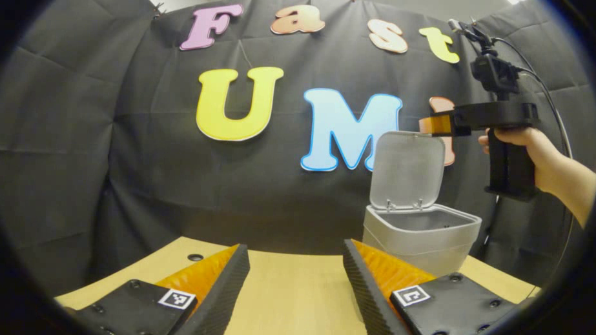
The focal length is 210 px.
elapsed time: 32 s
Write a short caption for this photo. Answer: An open bin sits on a wooden table in front of a black backdrop decorated with colourful letters.
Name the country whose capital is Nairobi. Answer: Kenya
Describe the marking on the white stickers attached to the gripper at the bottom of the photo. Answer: Black-and-white square marker patterns
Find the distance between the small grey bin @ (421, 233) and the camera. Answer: approx. 27.8 centimeters
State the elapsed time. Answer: 32 s
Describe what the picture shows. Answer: A gripper's jaws point over a wooden table holding a grey bin with its lid up, while a hand on the right holds another gripper device and big colourful letters hang on a black cloth behind.
